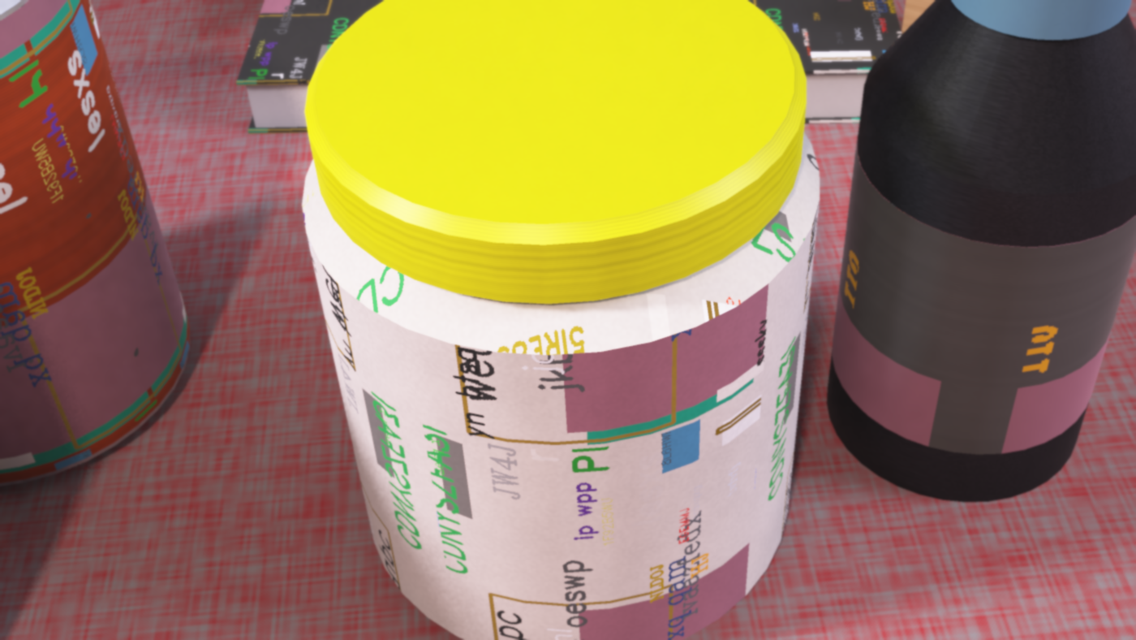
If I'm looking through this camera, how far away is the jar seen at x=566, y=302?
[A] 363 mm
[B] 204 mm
[B] 204 mm
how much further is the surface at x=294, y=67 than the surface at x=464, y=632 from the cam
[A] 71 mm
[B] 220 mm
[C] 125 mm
[C] 125 mm
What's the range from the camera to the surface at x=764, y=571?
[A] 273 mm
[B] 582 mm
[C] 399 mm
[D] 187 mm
[A] 273 mm
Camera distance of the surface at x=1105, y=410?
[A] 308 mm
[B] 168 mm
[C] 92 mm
[A] 308 mm
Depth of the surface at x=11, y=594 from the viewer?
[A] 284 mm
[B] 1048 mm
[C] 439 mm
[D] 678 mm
[A] 284 mm
